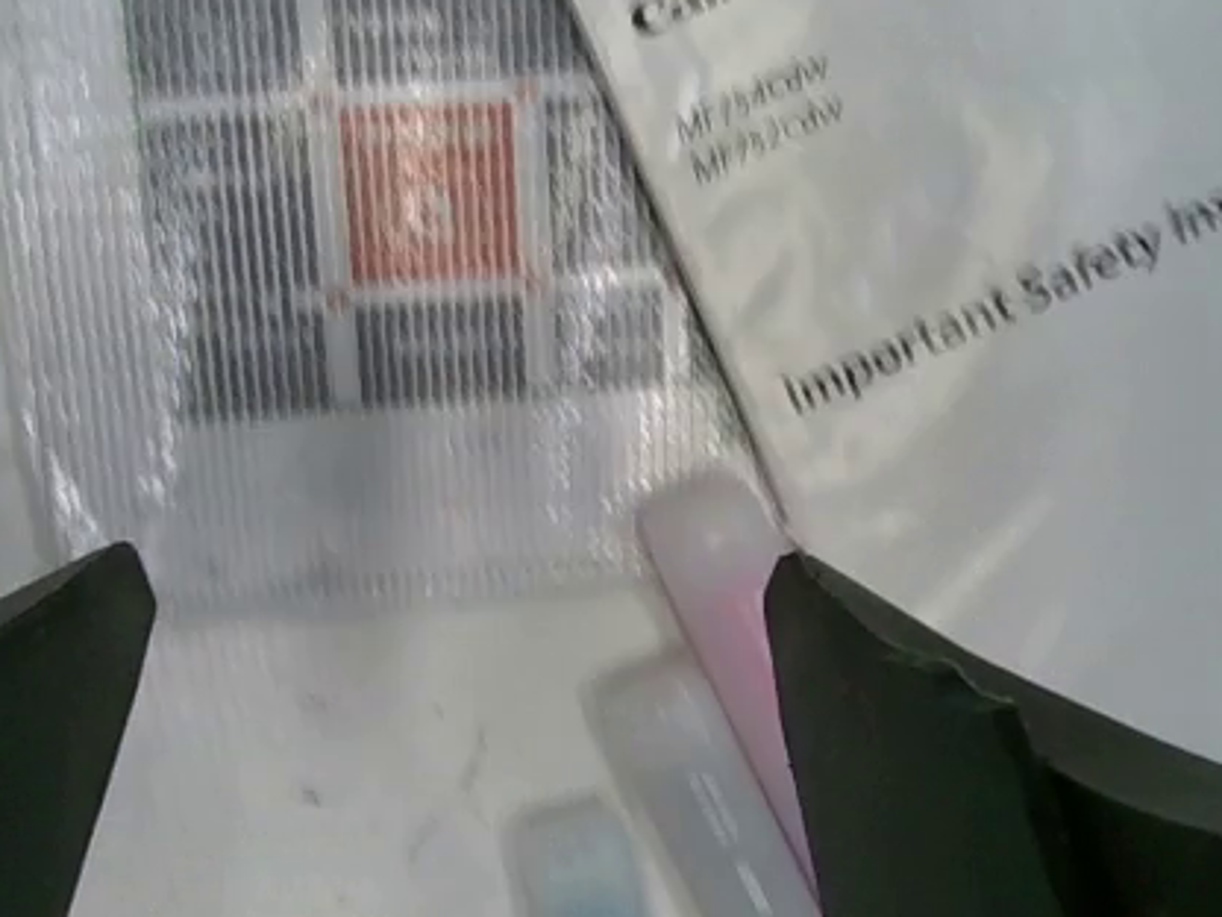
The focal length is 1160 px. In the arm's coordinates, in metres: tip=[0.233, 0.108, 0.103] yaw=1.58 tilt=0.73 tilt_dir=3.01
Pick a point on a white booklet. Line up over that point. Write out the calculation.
White booklet: at (1026, 80)
Going straight down, the gripper lands at: (417, 457)
Gap right in the picture ≈ 0.115 m
Gap up in the picture ≈ 0.075 m
Picture right, in the arm's axes = (cos(yaw), sin(yaw)) = (cos(1.58), sin(1.58)) = (-0.009, 1.000)
Picture up, in the arm's axes = (-sin(yaw), cos(yaw)) = (-1.000, -0.009)
Move = gap right × picture right + gap up × picture up = 0.115 × (-0.009, 1.000) + 0.075 × (-1.000, -0.009) = (-0.076, 0.114) m
New position = tip + move = (0.233, 0.108) + (-0.076, 0.114) = (0.157, 0.222) m
Distance to move = √((-0.076)² + 0.114²) = 0.137 m
Lined up before the move (within 0.02 m)? 0.137 ≥ 0.02, so no
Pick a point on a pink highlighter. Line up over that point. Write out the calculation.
Pink highlighter: at (715, 542)
Going straight down, the gripper lands at: (417, 457)
Gap right in the picture ≈ 0.063 m
Gap up in the picture ≈ -0.019 m
Picture right, in the arm's axes = (cos(yaw), sin(yaw)) = (cos(1.58), sin(1.58)) = (-0.009, 1.000)
Picture up, in the arm's axes = (-sin(yaw), cos(yaw)) = (-1.000, -0.009)
Move = gap right × picture right + gap up × picture up = 0.063 × (-0.009, 1.000) + (-0.019) × (-1.000, -0.009) = (0.018, 0.063) m
New position = tip + move = (0.233, 0.108) + (0.018, 0.063) = (0.251, 0.171) m
Distance to move = √(0.018² + 0.063²) = 0.066 m
Lined up before the move (within 0.02 m)? 0.066 ≥ 0.02, so no
